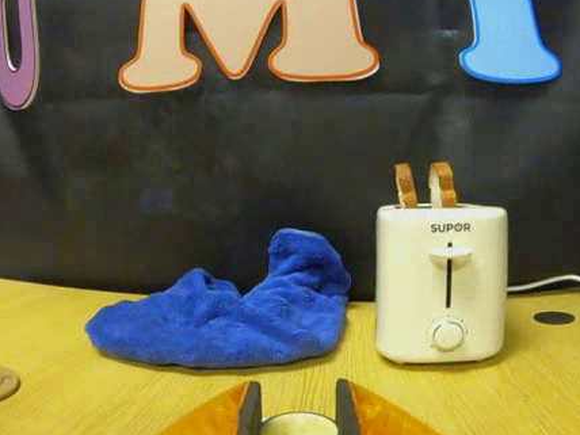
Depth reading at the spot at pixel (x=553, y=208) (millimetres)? 585
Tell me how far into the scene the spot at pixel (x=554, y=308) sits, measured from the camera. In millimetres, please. 543
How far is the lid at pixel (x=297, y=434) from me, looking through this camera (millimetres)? 117
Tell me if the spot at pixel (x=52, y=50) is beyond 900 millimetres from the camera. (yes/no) no
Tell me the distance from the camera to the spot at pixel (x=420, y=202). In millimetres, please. 611
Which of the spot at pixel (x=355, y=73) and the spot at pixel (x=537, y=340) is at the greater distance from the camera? spot at pixel (x=355, y=73)
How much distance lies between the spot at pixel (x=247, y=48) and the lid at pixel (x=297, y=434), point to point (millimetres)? 588
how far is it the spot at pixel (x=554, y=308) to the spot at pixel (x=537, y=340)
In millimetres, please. 155
